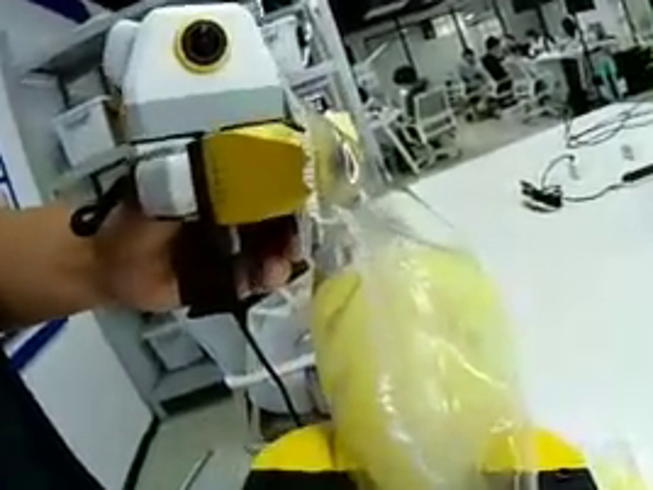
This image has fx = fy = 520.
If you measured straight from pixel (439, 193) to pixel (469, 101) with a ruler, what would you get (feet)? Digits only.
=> 14.8
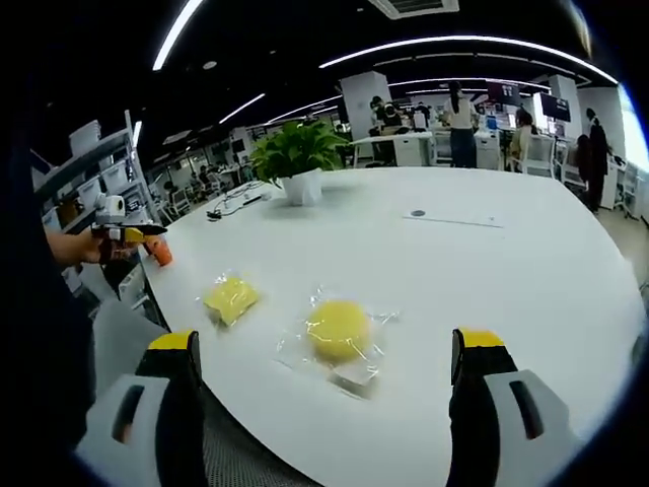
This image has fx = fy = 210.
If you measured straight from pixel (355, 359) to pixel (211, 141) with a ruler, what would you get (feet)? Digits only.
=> 22.0
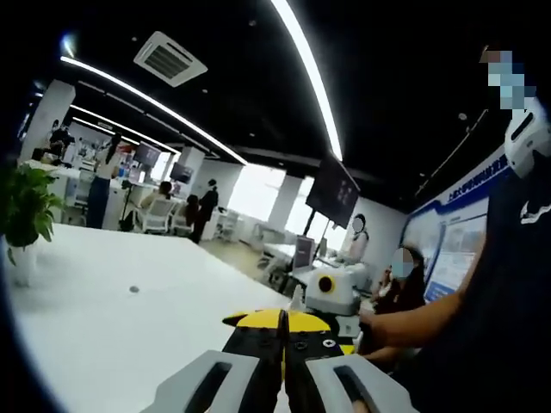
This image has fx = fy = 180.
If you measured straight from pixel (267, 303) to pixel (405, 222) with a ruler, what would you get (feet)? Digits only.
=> 12.9
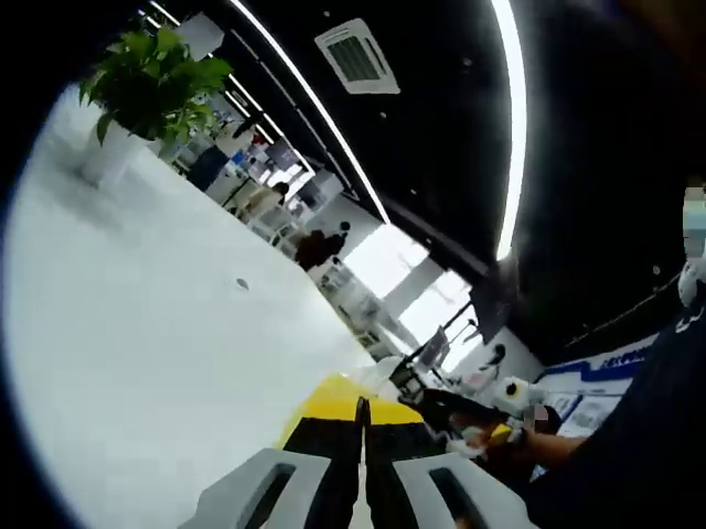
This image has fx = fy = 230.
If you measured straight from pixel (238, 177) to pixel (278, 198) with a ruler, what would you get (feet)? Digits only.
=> 2.7
